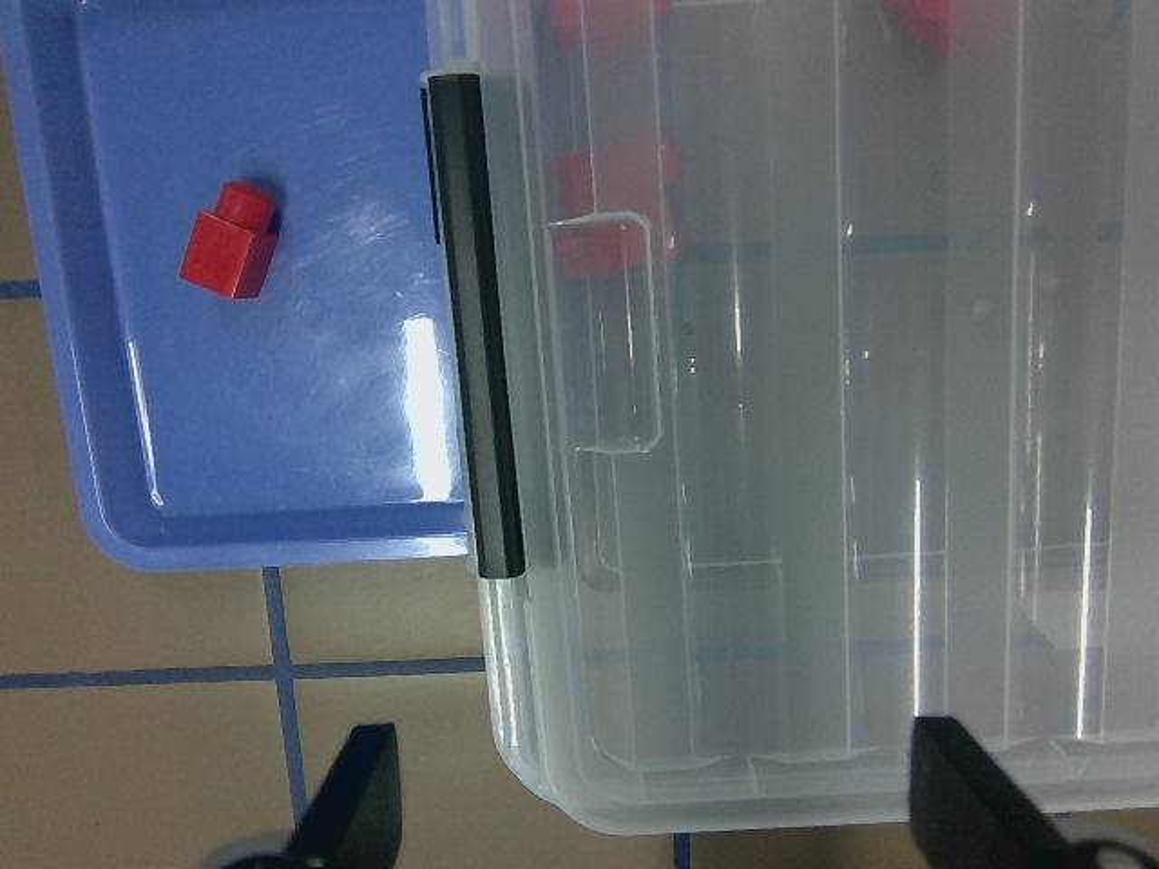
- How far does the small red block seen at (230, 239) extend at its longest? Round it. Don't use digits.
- six centimetres
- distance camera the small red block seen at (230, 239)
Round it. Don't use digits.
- forty-four centimetres
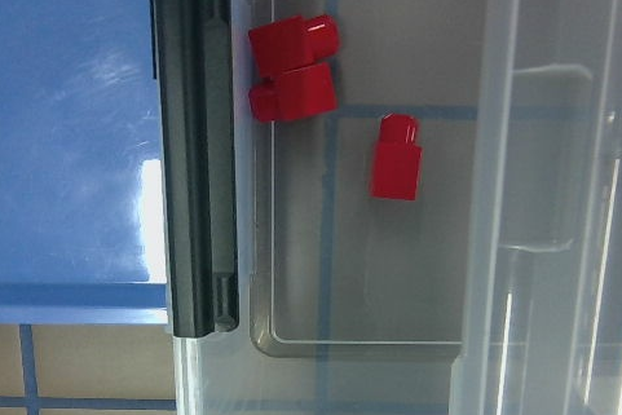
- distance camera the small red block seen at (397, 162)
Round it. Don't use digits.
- forty-one centimetres
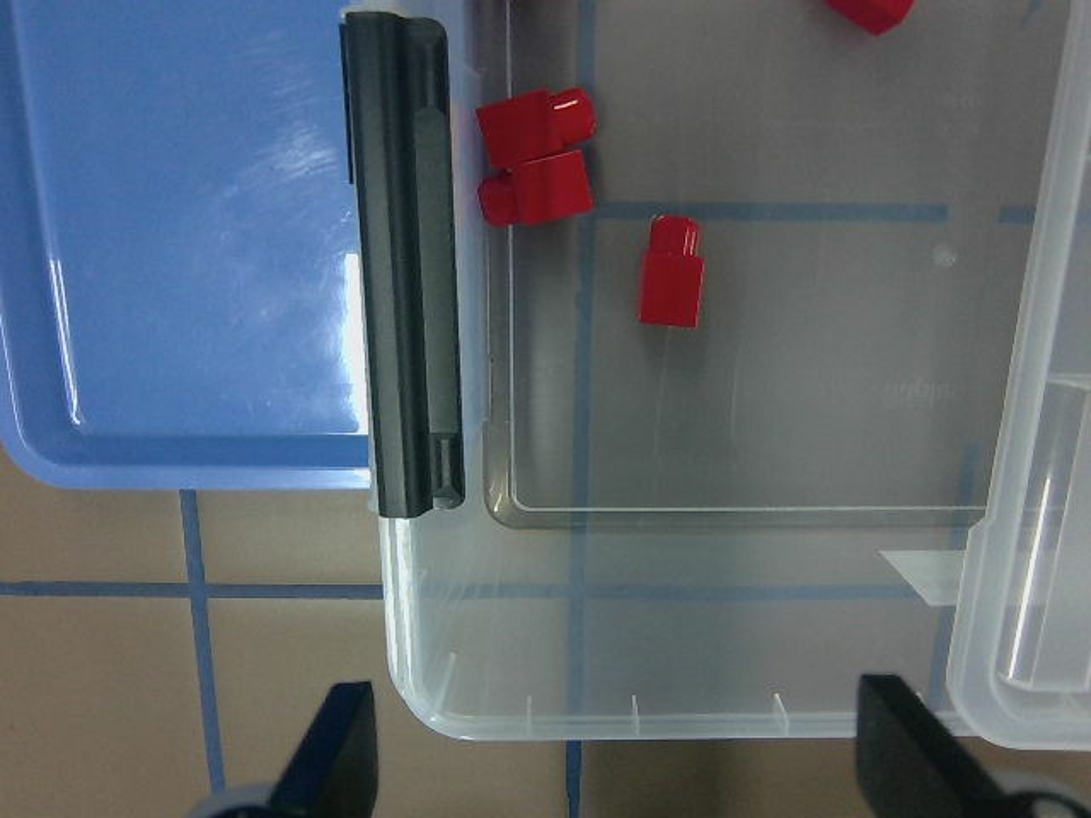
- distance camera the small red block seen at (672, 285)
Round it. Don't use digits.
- forty-two centimetres
